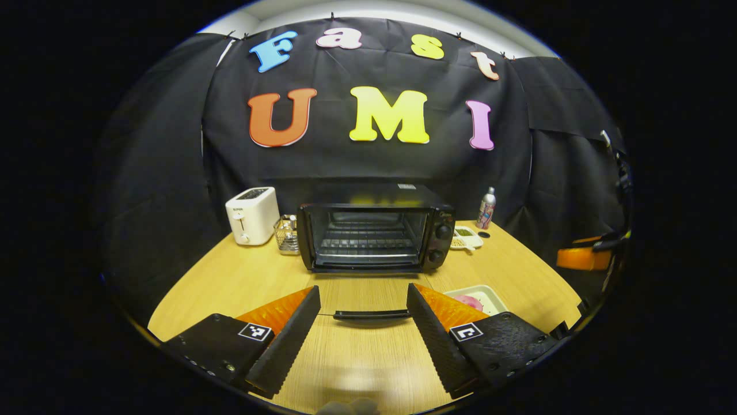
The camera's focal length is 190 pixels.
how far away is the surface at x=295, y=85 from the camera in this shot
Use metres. 0.521
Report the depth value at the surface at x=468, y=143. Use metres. 0.664
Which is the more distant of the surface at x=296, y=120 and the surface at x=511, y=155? surface at x=511, y=155
